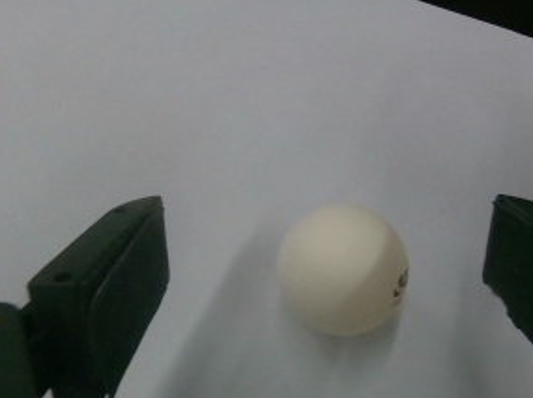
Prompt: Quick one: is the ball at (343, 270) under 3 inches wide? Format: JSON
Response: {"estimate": true}

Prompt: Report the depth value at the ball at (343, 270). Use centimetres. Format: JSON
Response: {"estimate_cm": 11.0}

